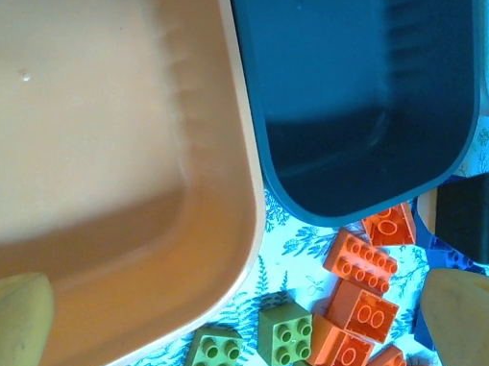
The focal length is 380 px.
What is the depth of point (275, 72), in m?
0.239
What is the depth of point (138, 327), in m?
0.162
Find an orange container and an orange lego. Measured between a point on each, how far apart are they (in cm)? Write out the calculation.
Orange container: at (89, 155), depth: about 19.3 cm
Orange lego: at (354, 260), depth: about 27.9 cm
Offset in the image plane: about 18.4 cm
Depth offset = 27.9 - 19.3 = 8.6 cm
Total distance = sqrt(offset in the image plane^2 + depth offset^2) = sqrt(18.4^2 + 8.6^2) = 20.3 cm
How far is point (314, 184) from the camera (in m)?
0.237
